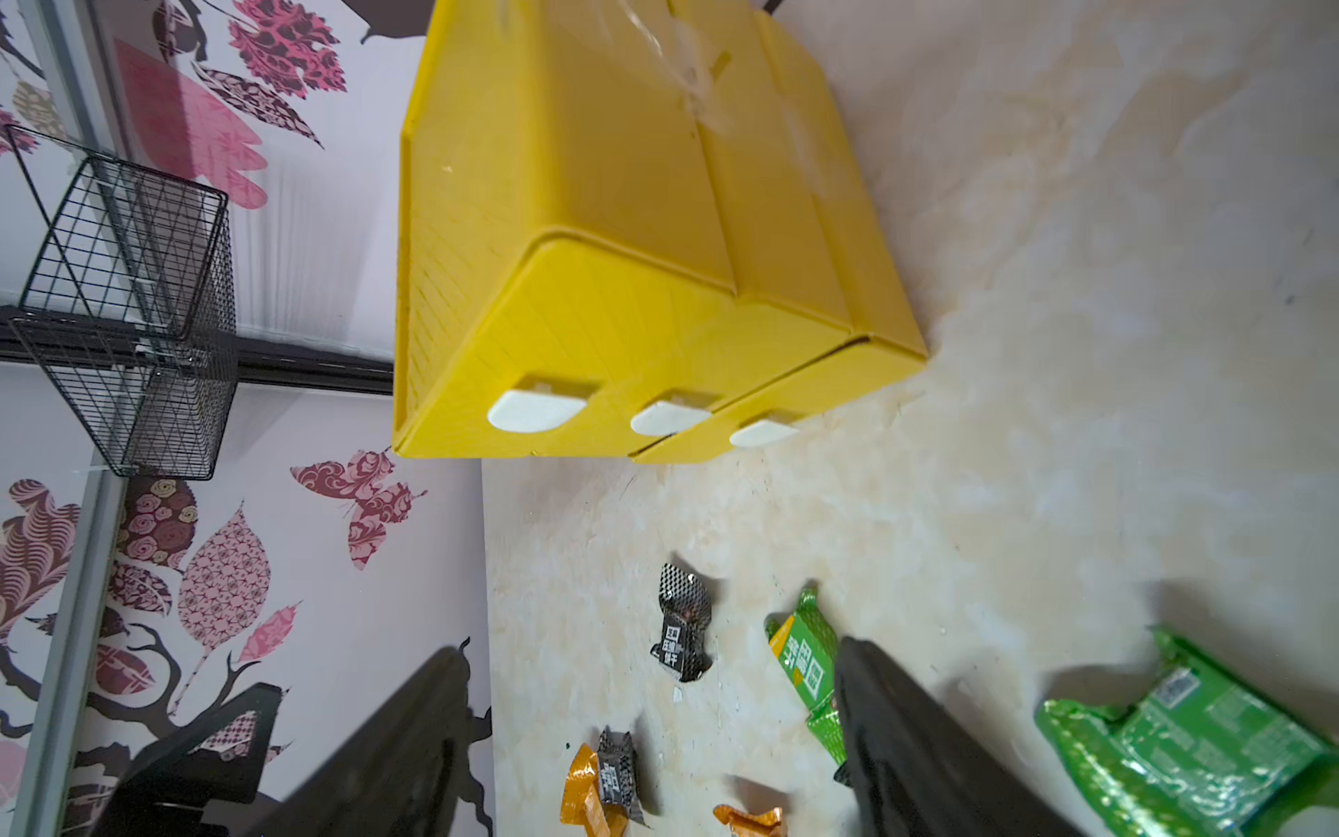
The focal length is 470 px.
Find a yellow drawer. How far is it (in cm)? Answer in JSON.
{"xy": [867, 364], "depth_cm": 23.3}
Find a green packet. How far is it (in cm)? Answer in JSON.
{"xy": [1197, 762], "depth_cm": 16.0}
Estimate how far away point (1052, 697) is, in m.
0.203
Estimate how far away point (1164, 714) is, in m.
0.166
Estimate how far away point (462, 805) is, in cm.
67.7
